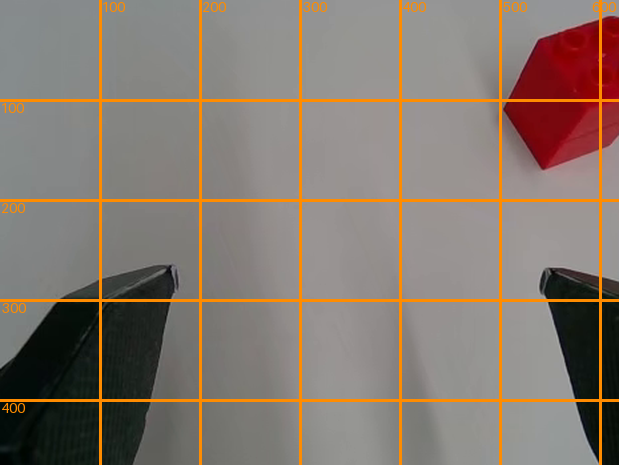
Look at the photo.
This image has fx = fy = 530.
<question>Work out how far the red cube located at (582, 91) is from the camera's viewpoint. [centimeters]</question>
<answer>16.5</answer>
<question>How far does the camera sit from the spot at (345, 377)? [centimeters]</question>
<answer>15.8</answer>
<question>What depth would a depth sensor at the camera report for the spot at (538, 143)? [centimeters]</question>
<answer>18.8</answer>
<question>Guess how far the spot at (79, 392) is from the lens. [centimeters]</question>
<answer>6.3</answer>
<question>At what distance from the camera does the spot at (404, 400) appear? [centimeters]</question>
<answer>15.5</answer>
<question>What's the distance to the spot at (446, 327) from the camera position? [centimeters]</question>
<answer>16.5</answer>
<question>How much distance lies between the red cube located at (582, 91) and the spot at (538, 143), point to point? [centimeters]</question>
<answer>2.7</answer>
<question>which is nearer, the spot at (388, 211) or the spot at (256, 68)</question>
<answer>spot at (388, 211)</answer>
